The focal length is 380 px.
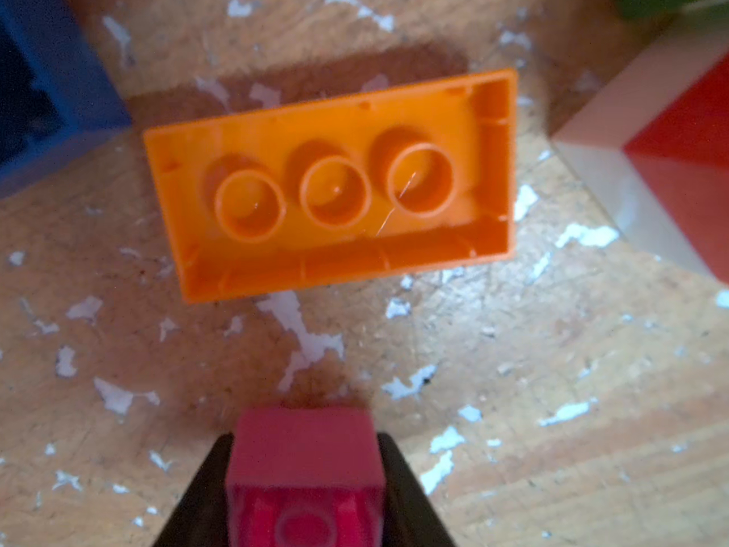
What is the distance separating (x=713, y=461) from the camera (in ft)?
0.404

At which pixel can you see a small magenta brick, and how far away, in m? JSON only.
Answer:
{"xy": [305, 474], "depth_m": 0.081}

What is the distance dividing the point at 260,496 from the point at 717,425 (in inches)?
4.63

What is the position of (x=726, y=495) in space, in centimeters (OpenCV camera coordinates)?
(9.7, 5.6, 12.8)

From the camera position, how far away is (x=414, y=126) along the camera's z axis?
71mm

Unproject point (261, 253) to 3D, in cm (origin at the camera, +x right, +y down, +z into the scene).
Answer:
(-2.1, -0.4, 7.6)

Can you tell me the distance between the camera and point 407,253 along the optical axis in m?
0.076

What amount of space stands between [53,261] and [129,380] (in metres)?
0.033

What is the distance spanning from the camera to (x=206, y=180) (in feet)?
0.222

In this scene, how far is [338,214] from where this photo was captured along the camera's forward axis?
0.239ft

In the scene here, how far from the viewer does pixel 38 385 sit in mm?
88

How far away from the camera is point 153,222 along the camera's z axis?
0.078 m

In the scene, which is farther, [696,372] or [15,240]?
[696,372]

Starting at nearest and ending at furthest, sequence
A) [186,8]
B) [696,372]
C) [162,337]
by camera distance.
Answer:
[186,8]
[162,337]
[696,372]

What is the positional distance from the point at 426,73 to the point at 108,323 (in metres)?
0.089

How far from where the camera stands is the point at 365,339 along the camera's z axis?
95mm

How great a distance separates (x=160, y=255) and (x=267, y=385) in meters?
0.040

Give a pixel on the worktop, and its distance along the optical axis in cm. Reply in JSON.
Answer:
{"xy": [576, 496], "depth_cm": 12.2}

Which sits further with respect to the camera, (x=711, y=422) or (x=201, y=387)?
(x=711, y=422)
